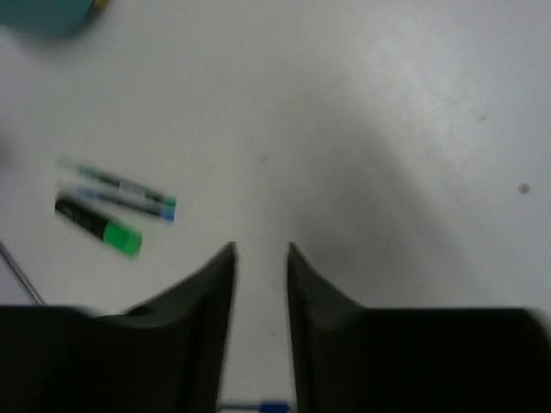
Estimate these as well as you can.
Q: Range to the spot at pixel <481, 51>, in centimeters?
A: 21.6 centimeters
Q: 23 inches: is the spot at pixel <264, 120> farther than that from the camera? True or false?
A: false
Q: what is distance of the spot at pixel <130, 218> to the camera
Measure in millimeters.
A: 342 millimeters
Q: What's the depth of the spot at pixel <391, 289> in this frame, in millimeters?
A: 270 millimeters
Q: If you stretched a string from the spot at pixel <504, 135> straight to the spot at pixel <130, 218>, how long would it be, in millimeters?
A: 329 millimeters
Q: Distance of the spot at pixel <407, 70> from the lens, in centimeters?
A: 23.2 centimeters
